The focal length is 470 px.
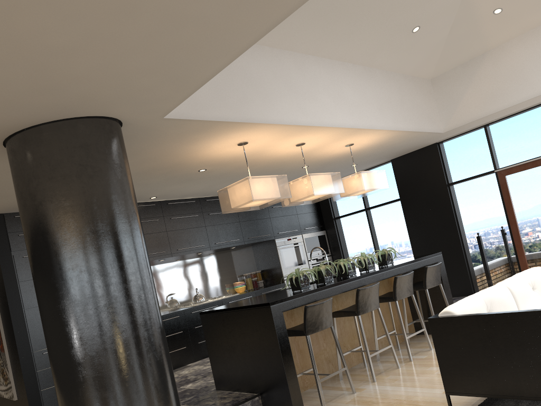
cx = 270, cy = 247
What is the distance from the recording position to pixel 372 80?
5873mm

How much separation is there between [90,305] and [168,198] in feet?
13.2

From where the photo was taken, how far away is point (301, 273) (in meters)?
4.75

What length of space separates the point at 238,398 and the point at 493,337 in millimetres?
2377

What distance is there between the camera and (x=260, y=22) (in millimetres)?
2642

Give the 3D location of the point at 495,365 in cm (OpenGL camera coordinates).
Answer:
(151, -79, -313)

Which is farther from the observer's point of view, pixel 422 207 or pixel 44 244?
pixel 422 207

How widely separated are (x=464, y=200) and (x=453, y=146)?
87cm

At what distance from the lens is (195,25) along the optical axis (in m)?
2.52

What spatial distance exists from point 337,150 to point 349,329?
246 cm

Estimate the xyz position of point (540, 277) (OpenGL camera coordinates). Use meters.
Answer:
(2.56, -0.28, -4.42)

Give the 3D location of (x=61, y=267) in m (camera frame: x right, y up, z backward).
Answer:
(-1.49, -0.14, -3.32)

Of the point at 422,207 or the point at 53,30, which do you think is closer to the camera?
the point at 53,30

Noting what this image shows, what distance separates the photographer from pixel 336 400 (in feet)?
14.5

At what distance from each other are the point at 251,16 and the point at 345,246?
277 inches

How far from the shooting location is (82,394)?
3.29 metres

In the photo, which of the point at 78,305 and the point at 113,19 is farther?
the point at 78,305

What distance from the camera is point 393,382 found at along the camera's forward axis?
4587 millimetres

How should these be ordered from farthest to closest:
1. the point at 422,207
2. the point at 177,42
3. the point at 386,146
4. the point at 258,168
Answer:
the point at 422,207 → the point at 386,146 → the point at 258,168 → the point at 177,42

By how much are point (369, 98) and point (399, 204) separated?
293 cm

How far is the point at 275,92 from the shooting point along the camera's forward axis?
4679 millimetres

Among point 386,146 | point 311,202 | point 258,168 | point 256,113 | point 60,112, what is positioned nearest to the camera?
point 60,112

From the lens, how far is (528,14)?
18.3 feet
